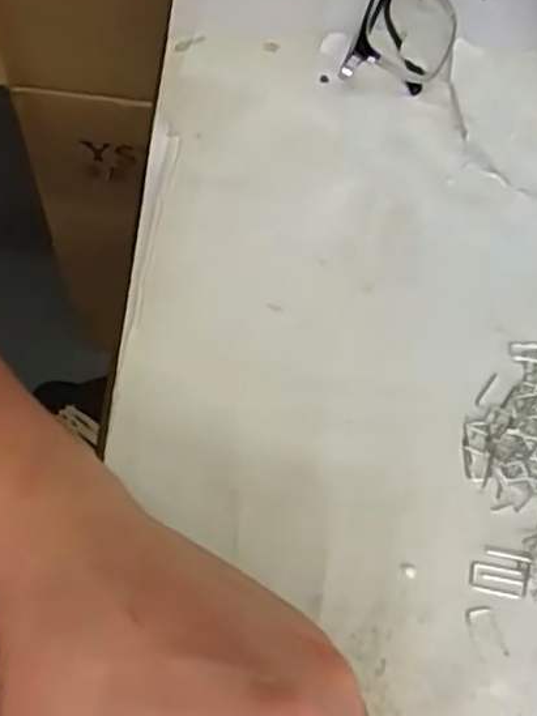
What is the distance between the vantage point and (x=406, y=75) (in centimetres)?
35.8

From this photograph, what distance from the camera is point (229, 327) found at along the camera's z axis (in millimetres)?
305

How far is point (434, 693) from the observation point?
25.4 cm

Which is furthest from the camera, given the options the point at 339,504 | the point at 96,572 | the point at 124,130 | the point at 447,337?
the point at 124,130

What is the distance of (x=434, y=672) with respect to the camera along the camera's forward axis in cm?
25.7

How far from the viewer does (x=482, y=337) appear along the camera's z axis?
1.021 feet

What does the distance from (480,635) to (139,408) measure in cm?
13.1

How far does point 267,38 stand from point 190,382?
173 millimetres

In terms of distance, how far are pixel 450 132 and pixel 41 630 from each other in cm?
25.9

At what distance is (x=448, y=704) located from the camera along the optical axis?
0.831ft

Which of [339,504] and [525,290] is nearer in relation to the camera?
[339,504]

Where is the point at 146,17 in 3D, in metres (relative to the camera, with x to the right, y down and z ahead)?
(-0.094, -0.264, 0.641)

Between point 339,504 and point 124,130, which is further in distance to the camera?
point 124,130

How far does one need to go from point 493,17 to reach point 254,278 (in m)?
0.19

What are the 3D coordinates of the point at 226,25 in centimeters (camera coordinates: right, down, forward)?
(-1.9, -15.0, 37.5)

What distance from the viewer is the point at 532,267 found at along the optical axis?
325 millimetres

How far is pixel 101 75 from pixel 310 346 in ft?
1.61

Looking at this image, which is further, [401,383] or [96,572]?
[401,383]

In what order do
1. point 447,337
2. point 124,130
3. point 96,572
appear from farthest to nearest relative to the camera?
point 124,130 > point 447,337 > point 96,572

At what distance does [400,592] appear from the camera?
0.27m

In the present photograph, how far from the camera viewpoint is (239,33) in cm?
37.3

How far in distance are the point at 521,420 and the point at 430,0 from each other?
7.82 inches

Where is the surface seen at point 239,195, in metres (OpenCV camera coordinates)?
(-0.012, -0.065, 0.332)
